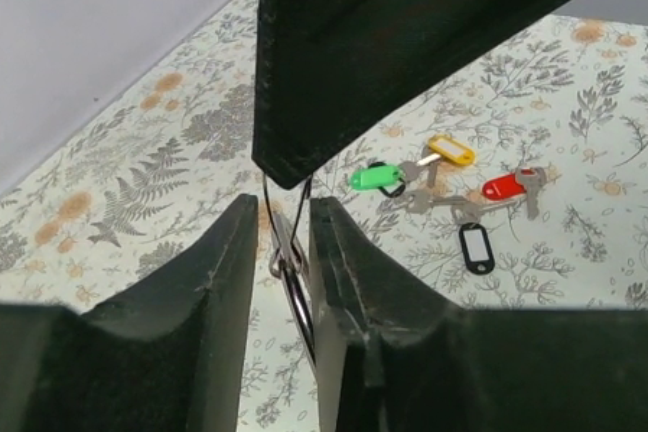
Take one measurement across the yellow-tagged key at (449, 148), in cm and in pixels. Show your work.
True size ~ 4.5 cm
Opposite edges: (430, 139), (473, 160)
Apparent size = sqrt((473 - 430)**2 + (160 - 139)**2) = 48 px
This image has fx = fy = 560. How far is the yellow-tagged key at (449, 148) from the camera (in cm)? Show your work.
Depth = focal length * true size / apparent size = 560 * 4.5 / 48 = 52.5 cm
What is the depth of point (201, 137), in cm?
65.7
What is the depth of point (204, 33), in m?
0.83
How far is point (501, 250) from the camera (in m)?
0.44
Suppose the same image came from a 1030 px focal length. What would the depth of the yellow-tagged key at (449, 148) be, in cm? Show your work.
Depth = focal length * true size / apparent size = 1030 * 4.5 / 48 = 96.6 cm
